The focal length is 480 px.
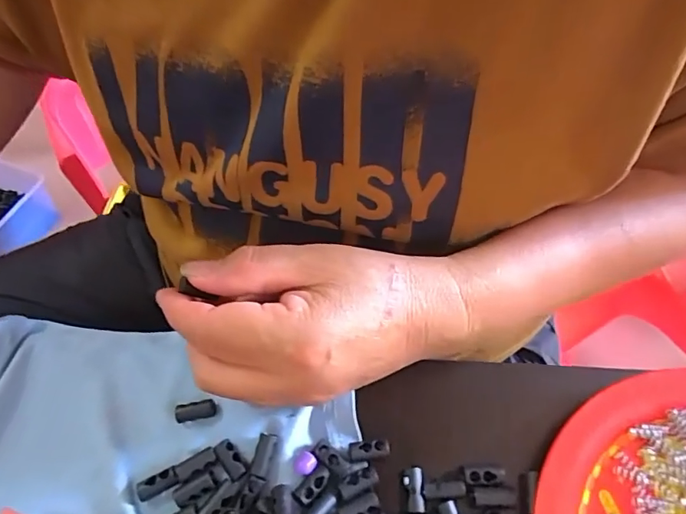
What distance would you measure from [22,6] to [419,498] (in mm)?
344

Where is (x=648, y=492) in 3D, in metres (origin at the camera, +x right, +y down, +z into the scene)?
(0.135, 0.104, 0.211)

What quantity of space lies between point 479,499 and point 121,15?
0.907 ft

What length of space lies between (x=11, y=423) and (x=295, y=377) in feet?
0.525

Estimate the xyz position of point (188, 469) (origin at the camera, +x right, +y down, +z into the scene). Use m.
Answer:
(-0.070, 0.097, 0.217)

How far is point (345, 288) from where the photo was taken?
7.85 inches

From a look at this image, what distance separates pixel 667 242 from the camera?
0.260m

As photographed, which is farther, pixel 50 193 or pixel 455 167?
pixel 50 193

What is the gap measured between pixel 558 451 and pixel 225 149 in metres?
0.214

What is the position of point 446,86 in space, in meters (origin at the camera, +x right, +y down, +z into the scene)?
(0.042, -0.069, 0.192)

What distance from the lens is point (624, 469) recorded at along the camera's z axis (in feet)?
0.716

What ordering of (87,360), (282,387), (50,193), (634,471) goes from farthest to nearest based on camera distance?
(50,193) → (87,360) → (634,471) → (282,387)

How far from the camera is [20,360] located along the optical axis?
9.93 inches

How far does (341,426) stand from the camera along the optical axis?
230 millimetres

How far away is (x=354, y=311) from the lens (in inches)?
7.69

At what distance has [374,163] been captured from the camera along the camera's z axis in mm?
222

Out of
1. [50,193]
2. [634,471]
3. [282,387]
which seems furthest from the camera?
[50,193]

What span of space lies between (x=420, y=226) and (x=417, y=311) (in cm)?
4.7

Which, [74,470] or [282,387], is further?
[74,470]

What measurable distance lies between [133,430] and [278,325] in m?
0.108

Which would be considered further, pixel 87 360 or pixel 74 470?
pixel 87 360

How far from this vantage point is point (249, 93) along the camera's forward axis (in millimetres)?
225

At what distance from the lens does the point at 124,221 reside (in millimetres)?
419
